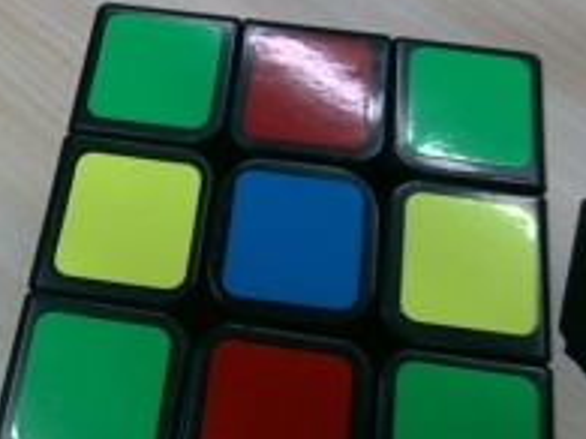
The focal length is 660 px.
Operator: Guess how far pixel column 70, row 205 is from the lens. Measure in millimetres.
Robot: 71
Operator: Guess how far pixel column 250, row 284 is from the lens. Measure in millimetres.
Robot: 70
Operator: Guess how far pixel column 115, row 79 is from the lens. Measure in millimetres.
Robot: 76
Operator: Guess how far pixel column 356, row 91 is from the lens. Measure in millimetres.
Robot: 78
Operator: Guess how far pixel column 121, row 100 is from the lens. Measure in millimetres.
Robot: 75
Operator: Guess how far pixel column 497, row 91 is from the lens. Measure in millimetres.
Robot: 80
